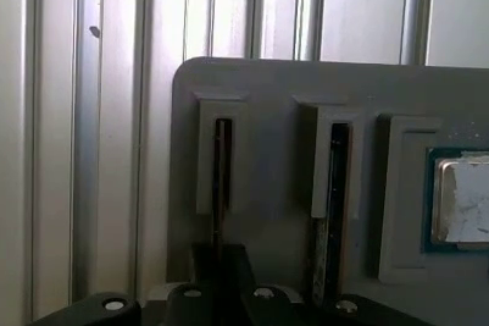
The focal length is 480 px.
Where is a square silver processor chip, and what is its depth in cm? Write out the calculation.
Position in the image: (481, 188)
Edge pixels: (476, 249), (482, 153)
Size in pixels = √((482 − 476)² + (249 − 153)²) = 96 px
Physical size ≈ 3.3 cm
Depth = focal length × physical size ÷ size in pixels = 480 × 3.3 ÷ 96 = 16.5 cm
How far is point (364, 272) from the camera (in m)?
0.17
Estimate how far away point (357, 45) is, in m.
0.17
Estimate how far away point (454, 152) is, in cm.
16.1
